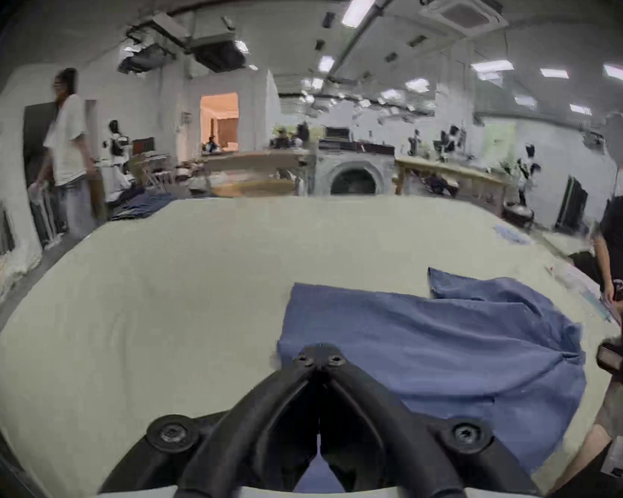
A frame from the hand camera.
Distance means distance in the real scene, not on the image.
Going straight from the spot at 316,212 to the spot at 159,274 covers 54 centimetres.
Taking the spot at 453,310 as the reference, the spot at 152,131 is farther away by 369 centimetres.
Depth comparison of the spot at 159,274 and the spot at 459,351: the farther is the spot at 159,274.
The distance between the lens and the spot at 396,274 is 41 centimetres.
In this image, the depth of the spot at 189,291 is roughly 34 centimetres.
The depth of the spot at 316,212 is 75 centimetres.
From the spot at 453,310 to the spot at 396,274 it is 14 centimetres.
